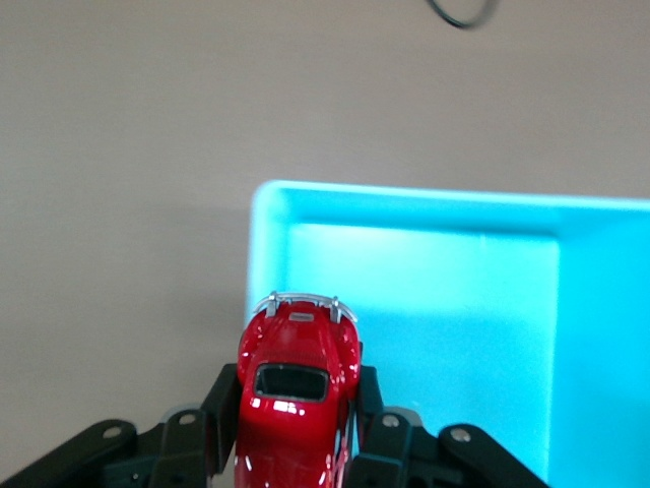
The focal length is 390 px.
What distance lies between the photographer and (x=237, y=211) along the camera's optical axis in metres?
0.327

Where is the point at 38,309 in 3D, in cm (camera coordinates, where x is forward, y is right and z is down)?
(32.7, -24.3, 5.4)

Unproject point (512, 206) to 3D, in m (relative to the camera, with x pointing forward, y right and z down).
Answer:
(0.242, 0.114, -0.024)

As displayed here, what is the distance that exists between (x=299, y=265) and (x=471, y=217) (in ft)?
0.456

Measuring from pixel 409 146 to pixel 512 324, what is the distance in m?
0.168

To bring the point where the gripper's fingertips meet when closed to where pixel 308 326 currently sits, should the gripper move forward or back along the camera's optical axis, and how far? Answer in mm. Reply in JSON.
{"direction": "back", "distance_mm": 23}

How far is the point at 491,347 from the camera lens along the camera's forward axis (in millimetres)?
318

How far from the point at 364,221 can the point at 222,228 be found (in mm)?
117

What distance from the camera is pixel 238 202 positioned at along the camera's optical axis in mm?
327

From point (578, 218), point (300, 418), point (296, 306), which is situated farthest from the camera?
point (578, 218)

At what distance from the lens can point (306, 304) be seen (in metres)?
0.150

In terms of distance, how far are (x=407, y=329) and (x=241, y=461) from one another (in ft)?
0.708

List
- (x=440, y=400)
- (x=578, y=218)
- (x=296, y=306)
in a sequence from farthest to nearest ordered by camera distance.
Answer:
(x=440, y=400)
(x=578, y=218)
(x=296, y=306)

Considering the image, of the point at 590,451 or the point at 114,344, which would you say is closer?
the point at 590,451

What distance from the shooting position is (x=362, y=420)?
0.123 metres

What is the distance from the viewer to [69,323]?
326 millimetres

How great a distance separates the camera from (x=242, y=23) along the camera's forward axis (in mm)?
334

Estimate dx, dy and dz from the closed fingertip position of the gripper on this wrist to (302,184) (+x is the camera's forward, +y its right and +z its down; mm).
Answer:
(64, -4, -95)

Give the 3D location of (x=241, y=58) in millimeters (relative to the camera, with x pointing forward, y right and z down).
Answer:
(333, -73, -159)

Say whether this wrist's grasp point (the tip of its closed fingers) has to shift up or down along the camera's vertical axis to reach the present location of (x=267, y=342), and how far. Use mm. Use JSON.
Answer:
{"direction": "up", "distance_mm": 26}

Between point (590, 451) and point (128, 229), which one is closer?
point (590, 451)

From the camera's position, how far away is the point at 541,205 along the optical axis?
0.234 metres

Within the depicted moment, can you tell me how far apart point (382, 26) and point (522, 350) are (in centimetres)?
29.3

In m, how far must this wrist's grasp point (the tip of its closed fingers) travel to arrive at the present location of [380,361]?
0.169

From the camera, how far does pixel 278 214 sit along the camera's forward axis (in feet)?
0.911

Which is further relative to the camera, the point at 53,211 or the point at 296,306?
the point at 53,211

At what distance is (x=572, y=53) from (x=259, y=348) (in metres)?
0.357
